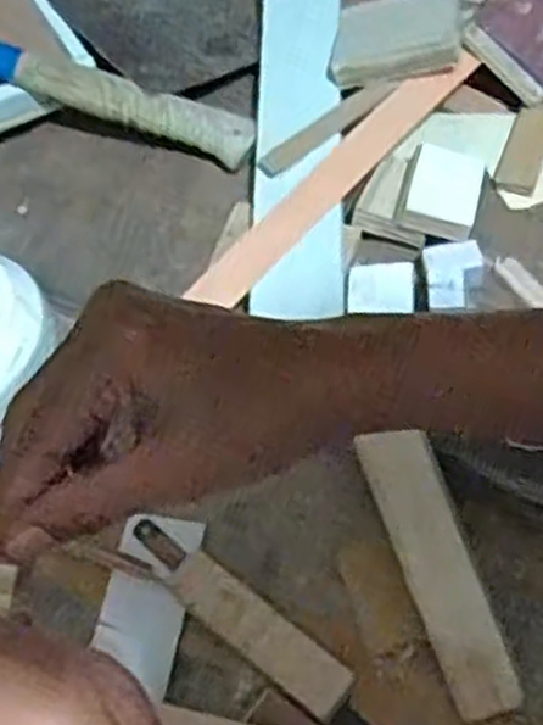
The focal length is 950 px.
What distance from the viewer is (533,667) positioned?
48.4 centimetres

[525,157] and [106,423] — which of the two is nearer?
[106,423]

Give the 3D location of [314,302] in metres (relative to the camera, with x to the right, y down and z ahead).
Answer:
(0.025, -0.033, 0.523)

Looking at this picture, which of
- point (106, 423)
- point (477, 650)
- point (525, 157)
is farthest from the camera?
point (525, 157)

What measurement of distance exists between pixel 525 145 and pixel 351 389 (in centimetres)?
32.9

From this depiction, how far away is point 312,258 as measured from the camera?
520 mm

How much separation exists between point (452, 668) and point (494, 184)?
27.6 cm

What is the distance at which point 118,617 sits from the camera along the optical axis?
52.7cm

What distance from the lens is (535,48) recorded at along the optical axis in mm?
561

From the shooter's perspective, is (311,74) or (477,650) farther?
(311,74)

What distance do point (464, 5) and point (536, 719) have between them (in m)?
0.43

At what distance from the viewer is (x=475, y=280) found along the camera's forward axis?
1.683ft

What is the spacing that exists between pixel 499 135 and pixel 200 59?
0.20 meters

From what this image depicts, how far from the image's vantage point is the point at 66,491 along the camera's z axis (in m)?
0.28

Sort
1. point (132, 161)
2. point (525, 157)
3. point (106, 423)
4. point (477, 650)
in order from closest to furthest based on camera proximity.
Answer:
point (106, 423) < point (477, 650) < point (525, 157) < point (132, 161)

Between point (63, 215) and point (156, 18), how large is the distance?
15.5 cm

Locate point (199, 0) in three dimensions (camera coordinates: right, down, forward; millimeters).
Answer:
(-50, -253, 660)

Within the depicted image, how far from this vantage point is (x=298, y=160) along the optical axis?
1.799ft

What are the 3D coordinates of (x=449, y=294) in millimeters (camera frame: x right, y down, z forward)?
(94, -36, 490)

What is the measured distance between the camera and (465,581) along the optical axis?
467mm

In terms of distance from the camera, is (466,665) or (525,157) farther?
(525,157)

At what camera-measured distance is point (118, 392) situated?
27.1 cm

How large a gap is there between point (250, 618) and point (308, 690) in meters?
0.05
